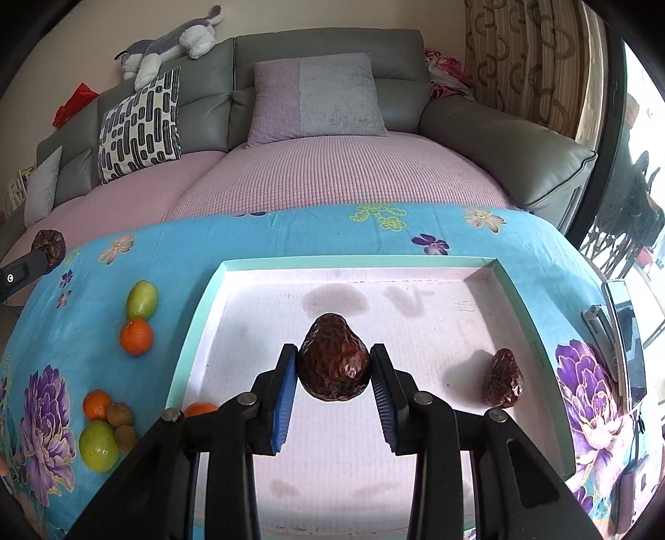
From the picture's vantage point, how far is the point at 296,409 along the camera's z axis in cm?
16.6

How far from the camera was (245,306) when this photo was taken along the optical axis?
234 mm

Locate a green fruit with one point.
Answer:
(99, 445)

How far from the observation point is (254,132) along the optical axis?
0.61 meters

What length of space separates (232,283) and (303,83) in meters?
0.67

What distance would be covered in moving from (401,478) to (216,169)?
25.90 inches

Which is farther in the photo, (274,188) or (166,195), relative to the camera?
(166,195)

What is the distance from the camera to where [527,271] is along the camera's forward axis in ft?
0.84

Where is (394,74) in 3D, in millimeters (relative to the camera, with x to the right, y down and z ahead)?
(238, -802, 695)

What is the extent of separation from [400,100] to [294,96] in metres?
0.40

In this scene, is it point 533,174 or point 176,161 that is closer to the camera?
point 533,174

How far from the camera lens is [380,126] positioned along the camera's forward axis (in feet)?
2.02

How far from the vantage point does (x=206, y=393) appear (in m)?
0.17

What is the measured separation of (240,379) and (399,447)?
0.496 feet

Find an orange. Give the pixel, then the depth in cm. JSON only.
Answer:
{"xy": [136, 337], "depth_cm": 18.6}

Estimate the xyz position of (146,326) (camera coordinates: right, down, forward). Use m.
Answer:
(-0.180, 0.040, 0.199)

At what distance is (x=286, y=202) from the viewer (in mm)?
398

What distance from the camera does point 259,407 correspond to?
0.244ft

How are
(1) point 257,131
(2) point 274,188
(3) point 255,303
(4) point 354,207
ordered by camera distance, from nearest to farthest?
(3) point 255,303, (4) point 354,207, (2) point 274,188, (1) point 257,131

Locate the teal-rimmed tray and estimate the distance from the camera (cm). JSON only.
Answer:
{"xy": [200, 324], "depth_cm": 19.5}
